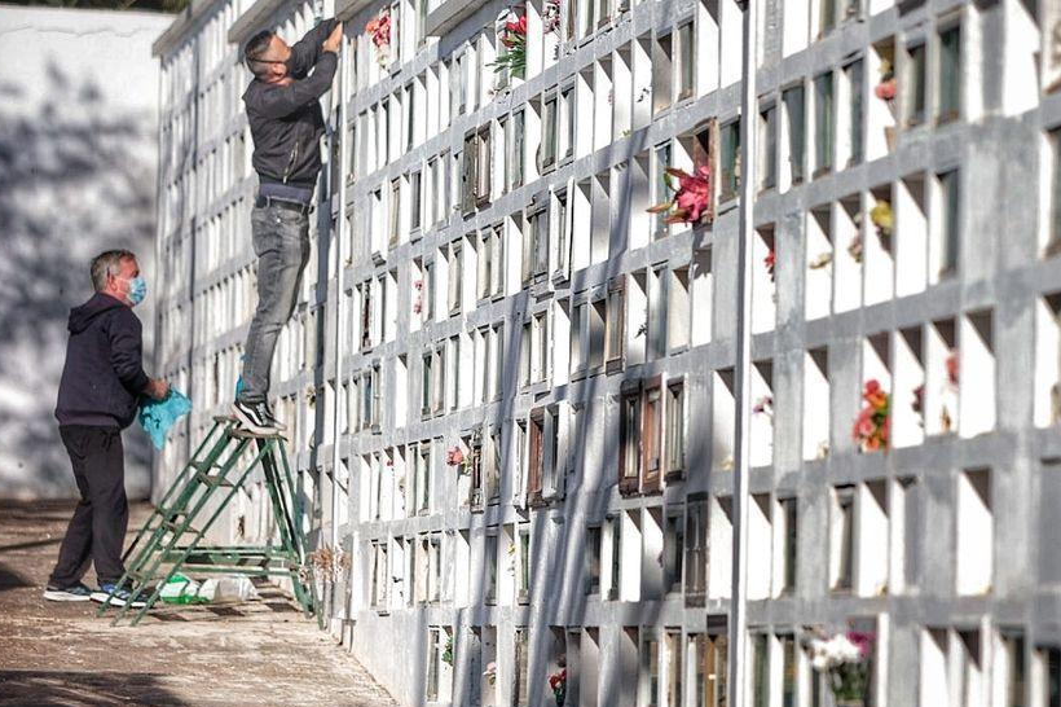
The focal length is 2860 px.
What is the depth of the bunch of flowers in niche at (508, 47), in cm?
1361.7
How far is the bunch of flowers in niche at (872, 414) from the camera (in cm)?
939.1
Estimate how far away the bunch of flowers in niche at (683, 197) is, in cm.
1110.9
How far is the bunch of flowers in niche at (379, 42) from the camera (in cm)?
1596.9
